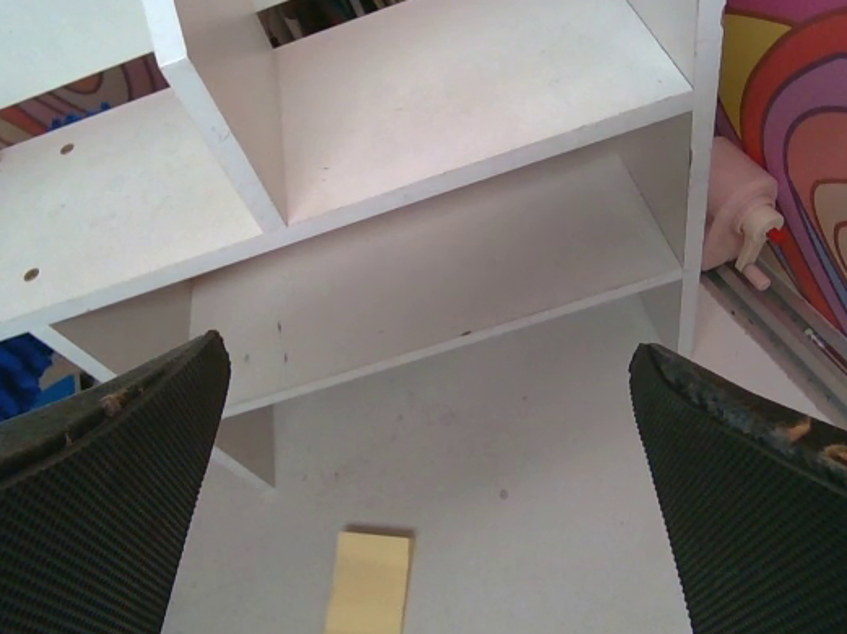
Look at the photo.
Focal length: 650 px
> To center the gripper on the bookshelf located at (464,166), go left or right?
Right, that's it.
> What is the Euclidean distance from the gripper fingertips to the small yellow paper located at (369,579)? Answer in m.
About 0.330m from the small yellow paper.
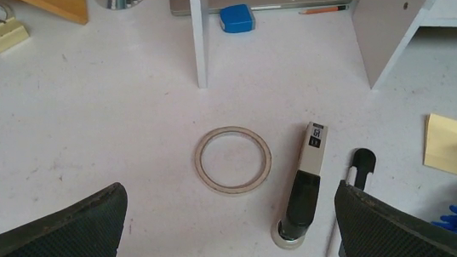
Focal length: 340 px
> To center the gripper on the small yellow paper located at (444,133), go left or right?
Right, that's it.
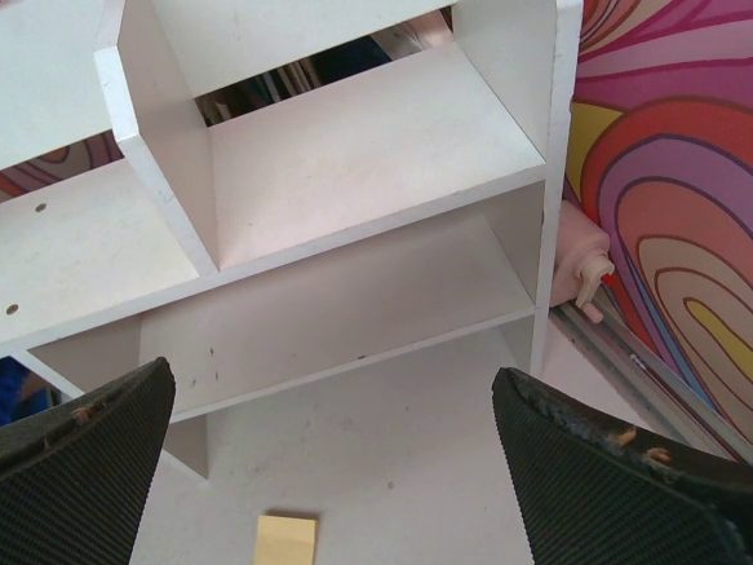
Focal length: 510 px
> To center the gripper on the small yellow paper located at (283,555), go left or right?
Left, that's it.
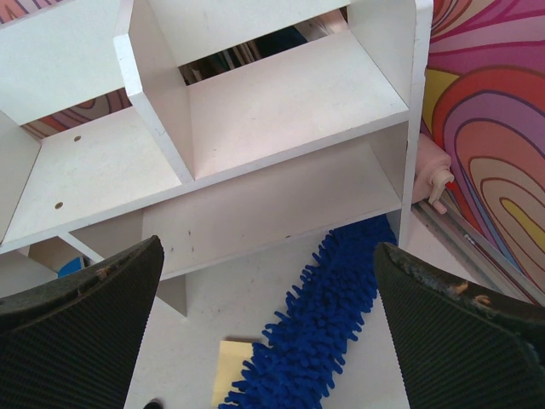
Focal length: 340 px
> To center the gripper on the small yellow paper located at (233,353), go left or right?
Left, that's it.
